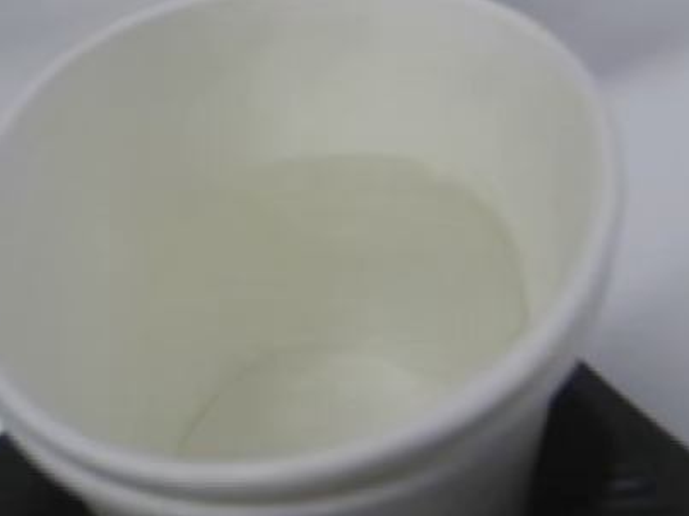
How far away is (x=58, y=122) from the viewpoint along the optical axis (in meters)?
0.10

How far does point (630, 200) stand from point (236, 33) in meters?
0.18

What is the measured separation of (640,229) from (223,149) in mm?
165

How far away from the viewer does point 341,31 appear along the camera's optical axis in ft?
0.37

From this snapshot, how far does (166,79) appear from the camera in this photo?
0.12 meters

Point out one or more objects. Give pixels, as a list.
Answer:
- cup (294, 262)

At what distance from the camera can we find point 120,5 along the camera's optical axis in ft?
1.25

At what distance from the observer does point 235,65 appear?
0.386 feet

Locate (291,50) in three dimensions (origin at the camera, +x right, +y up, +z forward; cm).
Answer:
(-0.7, 2.9, 11.7)

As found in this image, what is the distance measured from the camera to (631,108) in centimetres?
28.9

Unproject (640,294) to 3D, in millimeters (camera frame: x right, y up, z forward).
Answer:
(82, -10, 236)

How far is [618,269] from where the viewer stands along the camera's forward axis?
9.57 inches

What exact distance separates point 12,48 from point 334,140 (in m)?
0.29

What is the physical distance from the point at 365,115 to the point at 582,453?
2.18 inches

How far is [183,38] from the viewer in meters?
0.11
